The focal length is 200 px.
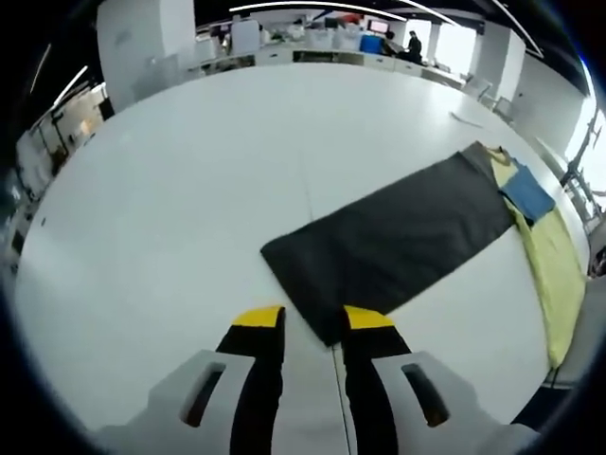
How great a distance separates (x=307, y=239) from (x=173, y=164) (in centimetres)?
21.3

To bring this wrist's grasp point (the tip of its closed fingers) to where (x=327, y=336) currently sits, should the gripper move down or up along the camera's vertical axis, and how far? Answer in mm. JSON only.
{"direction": "down", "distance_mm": 21}

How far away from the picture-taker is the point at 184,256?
0.14m

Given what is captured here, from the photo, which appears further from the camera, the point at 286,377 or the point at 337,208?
the point at 337,208

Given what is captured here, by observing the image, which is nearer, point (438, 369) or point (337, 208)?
point (438, 369)

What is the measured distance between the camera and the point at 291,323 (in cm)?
11.5

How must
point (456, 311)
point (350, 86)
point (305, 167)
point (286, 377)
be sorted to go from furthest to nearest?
1. point (350, 86)
2. point (305, 167)
3. point (456, 311)
4. point (286, 377)

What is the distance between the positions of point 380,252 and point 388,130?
22.2 centimetres

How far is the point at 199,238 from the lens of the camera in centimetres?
15.1

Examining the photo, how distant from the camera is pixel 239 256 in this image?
143mm

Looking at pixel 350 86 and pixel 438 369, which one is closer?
pixel 438 369

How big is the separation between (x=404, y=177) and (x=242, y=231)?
178 mm

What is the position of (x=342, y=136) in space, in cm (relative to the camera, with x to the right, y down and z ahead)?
(4.3, -11.7, 25.4)

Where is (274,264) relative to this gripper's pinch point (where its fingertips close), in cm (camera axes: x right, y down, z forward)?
(-2.4, -2.0, 1.6)

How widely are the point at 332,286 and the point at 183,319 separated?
111 millimetres

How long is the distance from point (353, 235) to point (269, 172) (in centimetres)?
10.9

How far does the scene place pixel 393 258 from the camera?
0.476ft

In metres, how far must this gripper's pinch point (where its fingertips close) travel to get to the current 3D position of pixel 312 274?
0.02

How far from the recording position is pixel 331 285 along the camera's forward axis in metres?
0.13

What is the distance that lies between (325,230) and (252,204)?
7.0cm

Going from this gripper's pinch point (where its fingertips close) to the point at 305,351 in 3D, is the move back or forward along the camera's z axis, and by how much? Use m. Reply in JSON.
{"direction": "back", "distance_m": 0.019}

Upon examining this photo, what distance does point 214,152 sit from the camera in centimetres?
22.9

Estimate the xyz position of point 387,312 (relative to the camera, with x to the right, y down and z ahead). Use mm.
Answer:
(52, 62, 120)

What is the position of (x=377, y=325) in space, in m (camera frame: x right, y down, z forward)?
(0.031, 0.048, 0.080)

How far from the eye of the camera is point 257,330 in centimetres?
7.8

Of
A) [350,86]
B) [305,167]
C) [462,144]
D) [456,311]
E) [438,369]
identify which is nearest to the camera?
[438,369]

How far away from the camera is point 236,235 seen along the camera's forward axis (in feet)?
0.51
